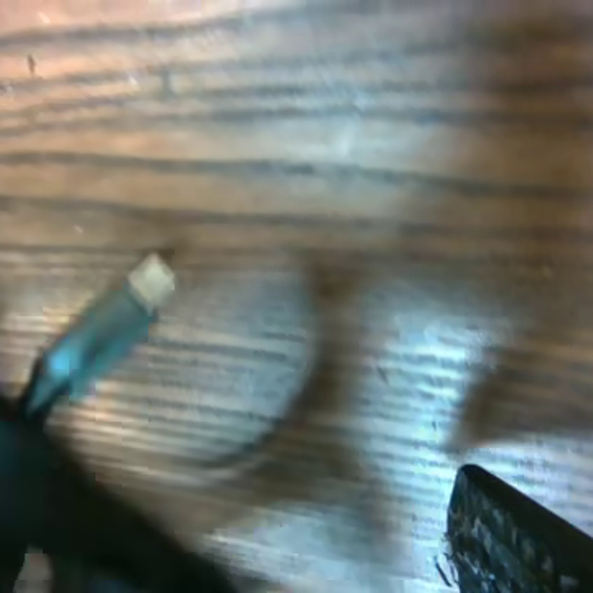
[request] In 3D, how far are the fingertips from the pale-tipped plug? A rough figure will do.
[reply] about 2 in
